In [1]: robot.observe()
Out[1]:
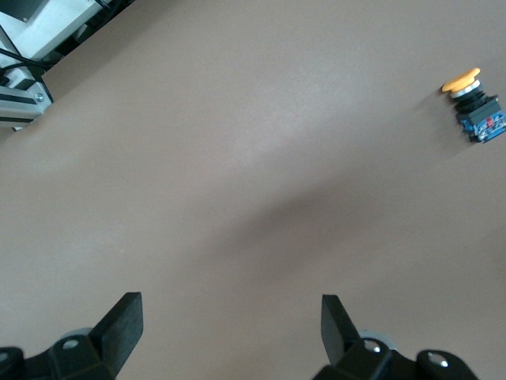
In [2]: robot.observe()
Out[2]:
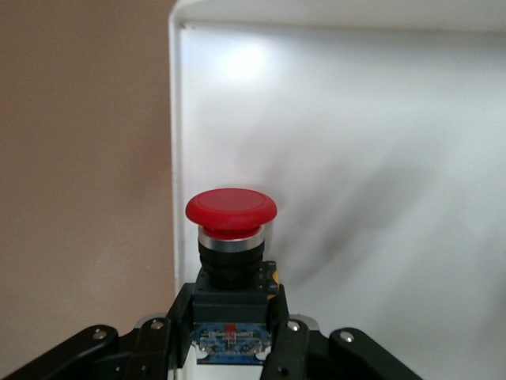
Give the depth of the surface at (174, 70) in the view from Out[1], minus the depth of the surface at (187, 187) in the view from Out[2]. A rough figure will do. 178 millimetres
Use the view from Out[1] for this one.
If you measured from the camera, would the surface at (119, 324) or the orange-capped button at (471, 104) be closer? the surface at (119, 324)
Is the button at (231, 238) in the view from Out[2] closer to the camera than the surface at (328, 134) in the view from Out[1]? yes
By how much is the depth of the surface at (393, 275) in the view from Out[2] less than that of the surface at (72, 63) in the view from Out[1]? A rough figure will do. 170 millimetres
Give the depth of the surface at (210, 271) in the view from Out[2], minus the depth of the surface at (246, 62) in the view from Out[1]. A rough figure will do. -260 millimetres
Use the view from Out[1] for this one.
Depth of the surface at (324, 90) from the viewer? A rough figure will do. 386 millimetres
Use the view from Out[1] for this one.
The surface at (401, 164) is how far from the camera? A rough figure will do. 389 millimetres
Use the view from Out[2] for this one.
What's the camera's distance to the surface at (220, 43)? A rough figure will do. 197 millimetres
